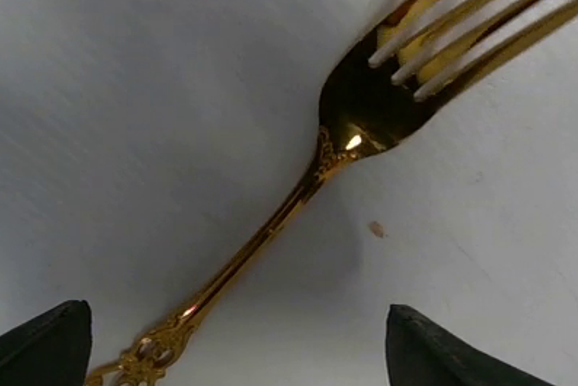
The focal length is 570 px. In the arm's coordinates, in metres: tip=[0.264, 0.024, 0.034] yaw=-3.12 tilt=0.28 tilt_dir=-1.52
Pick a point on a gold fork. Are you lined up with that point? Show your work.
Gold fork: at (281, 210)
Going straight down, the gripper lands at: (238, 264)
Offset right in the picture: about 0.012 m
Offset up in the picture: about 0.020 m
Picture right, in the arm's axes = (cos(yaw), sin(yaw)) = (cos(-3.12), sin(-3.12)) = (-1.000, -0.022)
Picture up, in the arm's axes = (-sin(yaw), cos(yaw)) = (0.022, -1.000)
Move = offset right * picture right + offset up * picture up = 0.012 * (-1.000, -0.022) + 0.020 * (0.022, -1.000) = (-0.012, -0.020) m
Goal = tip + move = (0.264, 0.024) + (-0.012, -0.020) = (0.252, 0.004) m
Distance to move = sqrt((-0.012)^2 + (-0.020)^2) = 0.023 m
Lined up (within 0.02 m)? 0.023 >= 0.02, so no
